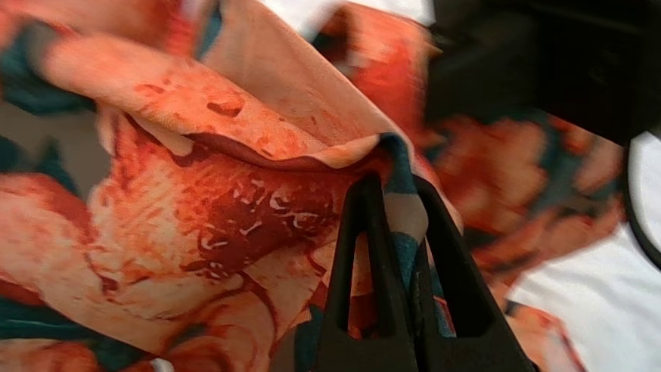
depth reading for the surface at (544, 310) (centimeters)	48.6
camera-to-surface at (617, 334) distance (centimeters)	48.1
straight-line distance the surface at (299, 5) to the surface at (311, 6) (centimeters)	1.6
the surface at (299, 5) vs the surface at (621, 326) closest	surface at (621, 326)
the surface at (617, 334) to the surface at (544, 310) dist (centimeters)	8.0
